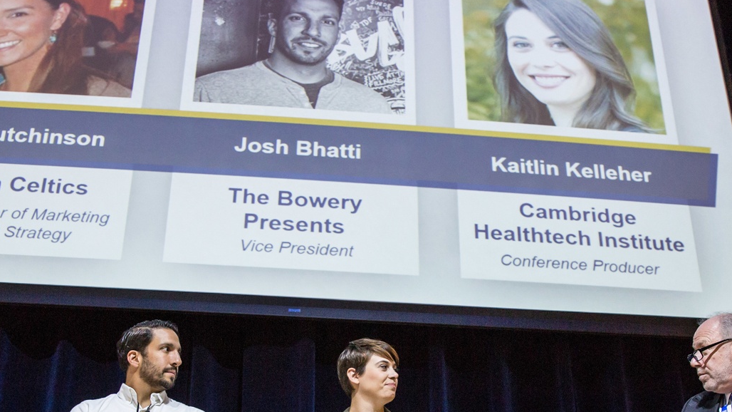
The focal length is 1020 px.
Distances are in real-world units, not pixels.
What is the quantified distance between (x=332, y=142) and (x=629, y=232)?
111 centimetres

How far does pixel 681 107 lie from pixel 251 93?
1.67 meters

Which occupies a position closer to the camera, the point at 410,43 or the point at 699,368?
the point at 699,368

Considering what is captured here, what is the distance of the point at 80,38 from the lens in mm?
3890

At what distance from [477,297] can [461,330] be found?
19.6 inches

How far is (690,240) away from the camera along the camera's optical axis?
3.63 m

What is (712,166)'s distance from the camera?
383 cm

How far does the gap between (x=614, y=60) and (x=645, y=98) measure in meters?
0.20

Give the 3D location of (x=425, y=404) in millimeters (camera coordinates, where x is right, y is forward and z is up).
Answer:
(223, 3801, -745)

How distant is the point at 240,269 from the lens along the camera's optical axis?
341cm

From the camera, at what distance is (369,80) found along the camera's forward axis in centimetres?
387

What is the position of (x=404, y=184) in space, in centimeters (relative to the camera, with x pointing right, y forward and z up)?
(14, 364, 8)

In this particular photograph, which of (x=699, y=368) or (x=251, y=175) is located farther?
(x=251, y=175)

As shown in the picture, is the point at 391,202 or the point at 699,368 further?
the point at 391,202

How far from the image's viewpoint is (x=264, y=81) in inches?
151

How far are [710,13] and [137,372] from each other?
279 cm

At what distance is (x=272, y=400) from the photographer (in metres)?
3.62

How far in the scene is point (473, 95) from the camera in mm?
3893

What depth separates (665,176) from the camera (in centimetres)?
376

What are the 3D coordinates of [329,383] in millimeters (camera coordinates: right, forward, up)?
(-135, 3769, -659)

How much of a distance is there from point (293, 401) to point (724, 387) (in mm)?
1532
